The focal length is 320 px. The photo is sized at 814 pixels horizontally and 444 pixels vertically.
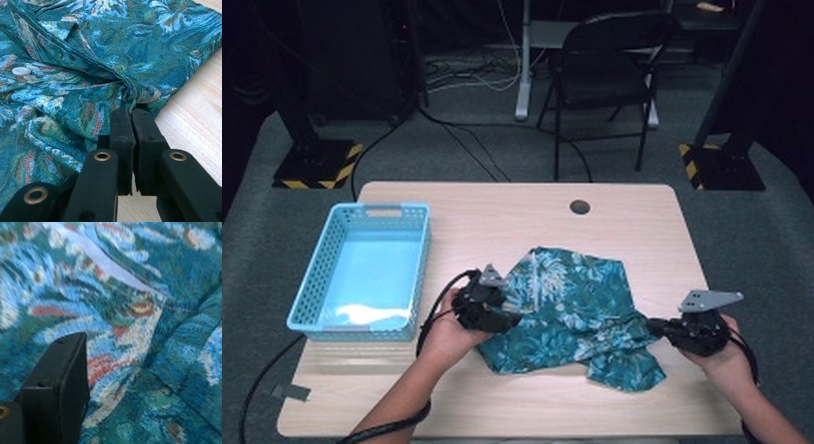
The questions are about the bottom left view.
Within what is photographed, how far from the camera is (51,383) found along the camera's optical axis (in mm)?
74

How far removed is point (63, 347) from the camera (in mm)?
94

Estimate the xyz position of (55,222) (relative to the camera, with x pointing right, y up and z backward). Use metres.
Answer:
(-0.032, 0.064, -0.188)

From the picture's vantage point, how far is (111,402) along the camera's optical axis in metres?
0.134

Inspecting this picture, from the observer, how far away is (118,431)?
124 millimetres

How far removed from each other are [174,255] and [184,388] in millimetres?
81

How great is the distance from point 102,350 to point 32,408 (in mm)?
80

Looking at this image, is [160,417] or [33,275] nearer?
[160,417]

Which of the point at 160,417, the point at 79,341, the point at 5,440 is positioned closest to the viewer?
the point at 5,440

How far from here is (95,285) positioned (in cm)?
17.1

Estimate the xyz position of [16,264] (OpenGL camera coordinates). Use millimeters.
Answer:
(-51, 37, -175)

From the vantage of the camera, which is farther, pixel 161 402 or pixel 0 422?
pixel 161 402

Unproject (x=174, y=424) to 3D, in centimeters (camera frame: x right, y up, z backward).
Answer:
(2.6, -3.8, -12.7)

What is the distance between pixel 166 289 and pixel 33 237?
0.263ft

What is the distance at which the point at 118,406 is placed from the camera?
0.133 m

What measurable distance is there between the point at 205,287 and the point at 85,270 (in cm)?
6.7

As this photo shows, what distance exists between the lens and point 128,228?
189 mm

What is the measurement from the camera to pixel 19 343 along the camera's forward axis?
0.507 feet

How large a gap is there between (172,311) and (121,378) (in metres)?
0.048

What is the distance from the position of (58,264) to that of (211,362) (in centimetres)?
9.6

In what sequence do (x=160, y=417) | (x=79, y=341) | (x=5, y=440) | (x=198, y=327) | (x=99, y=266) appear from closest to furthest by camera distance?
(x=5, y=440)
(x=79, y=341)
(x=160, y=417)
(x=198, y=327)
(x=99, y=266)

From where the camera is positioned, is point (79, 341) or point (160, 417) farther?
point (160, 417)

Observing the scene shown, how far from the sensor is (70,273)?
0.173m
